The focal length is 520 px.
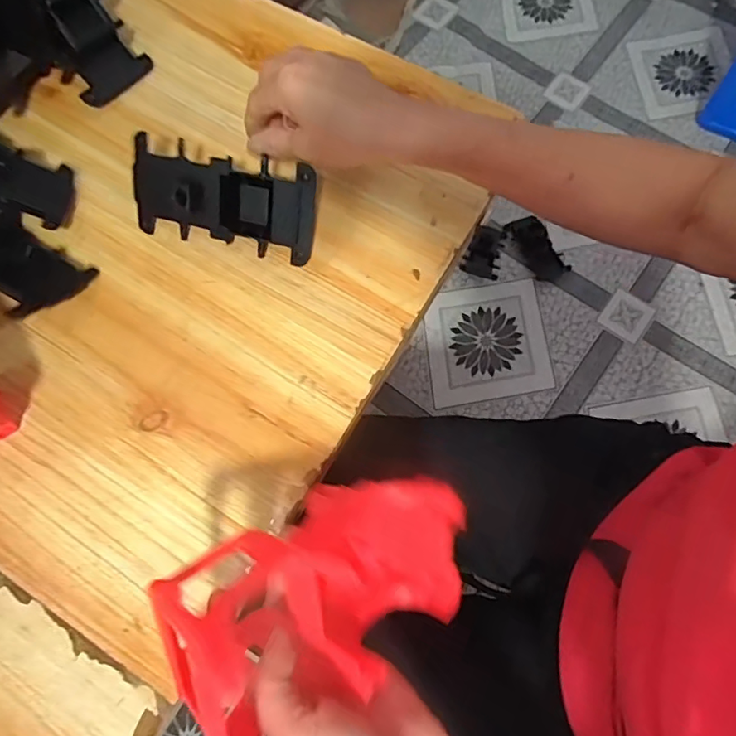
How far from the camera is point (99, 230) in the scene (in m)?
0.426

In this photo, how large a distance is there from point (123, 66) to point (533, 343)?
762mm

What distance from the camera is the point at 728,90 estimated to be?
1.128 m

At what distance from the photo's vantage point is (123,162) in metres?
0.446

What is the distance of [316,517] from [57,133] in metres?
0.409

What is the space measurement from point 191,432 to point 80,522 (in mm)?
93

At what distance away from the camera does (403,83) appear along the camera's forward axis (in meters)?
0.470

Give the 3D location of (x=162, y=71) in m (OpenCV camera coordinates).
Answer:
(-0.188, -0.271, 0.475)

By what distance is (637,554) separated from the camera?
36.2cm

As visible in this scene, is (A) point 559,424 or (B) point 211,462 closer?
(B) point 211,462

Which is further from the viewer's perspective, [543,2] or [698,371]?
[543,2]

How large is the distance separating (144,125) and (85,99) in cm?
5.1

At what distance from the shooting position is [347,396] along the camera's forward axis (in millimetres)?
378

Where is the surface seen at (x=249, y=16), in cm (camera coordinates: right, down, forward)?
(-11.3, -33.4, 49.3)

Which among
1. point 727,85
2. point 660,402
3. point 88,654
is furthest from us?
point 727,85

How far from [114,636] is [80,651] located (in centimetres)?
2.1

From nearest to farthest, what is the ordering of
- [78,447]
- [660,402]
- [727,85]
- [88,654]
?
[88,654], [78,447], [660,402], [727,85]

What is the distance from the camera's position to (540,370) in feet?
3.096

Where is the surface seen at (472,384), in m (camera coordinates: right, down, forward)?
(0.190, 0.029, 0.939)

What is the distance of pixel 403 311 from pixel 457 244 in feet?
0.239

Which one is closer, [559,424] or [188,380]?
[188,380]

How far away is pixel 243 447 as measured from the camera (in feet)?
1.207

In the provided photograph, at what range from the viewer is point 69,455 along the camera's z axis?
370mm
